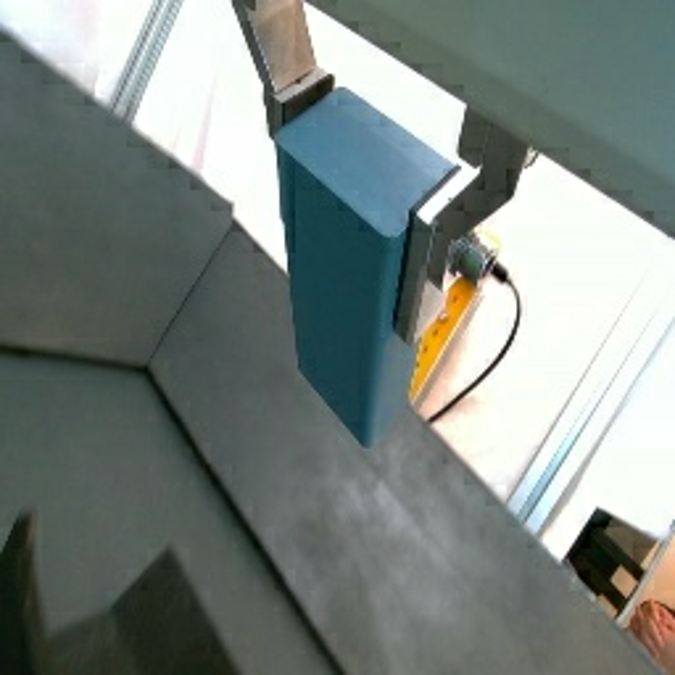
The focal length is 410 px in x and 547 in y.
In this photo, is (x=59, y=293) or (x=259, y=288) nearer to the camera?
(x=59, y=293)

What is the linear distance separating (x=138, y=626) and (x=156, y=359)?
0.885 feet

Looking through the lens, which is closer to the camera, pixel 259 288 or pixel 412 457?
pixel 412 457

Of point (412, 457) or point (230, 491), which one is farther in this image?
point (412, 457)

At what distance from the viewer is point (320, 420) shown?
445 millimetres

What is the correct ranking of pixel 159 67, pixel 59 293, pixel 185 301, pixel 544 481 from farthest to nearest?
pixel 159 67, pixel 185 301, pixel 544 481, pixel 59 293

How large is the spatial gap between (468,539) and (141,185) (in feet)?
1.472

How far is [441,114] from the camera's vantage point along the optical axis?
24.81 inches

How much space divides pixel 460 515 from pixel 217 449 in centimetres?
24.6

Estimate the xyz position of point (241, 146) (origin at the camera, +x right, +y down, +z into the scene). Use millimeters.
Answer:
(-161, -265, 750)

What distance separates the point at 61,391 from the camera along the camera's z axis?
1.163 feet

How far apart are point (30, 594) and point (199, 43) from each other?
2.811ft

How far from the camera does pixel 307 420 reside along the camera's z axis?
443 mm

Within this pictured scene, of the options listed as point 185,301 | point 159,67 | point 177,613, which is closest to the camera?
point 177,613

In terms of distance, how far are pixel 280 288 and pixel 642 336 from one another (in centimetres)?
42.2

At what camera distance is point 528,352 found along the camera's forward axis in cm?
51.4

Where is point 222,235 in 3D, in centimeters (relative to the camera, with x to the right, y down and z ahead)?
(-15.1, -11.1, 58.5)

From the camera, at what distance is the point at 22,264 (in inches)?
13.84

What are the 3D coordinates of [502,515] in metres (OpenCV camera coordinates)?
(0.173, 0.131, 0.411)

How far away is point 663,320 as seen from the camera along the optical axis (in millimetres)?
445

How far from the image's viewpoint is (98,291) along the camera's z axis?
412 millimetres

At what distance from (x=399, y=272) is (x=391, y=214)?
1.4 cm

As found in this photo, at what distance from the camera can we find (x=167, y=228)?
496mm
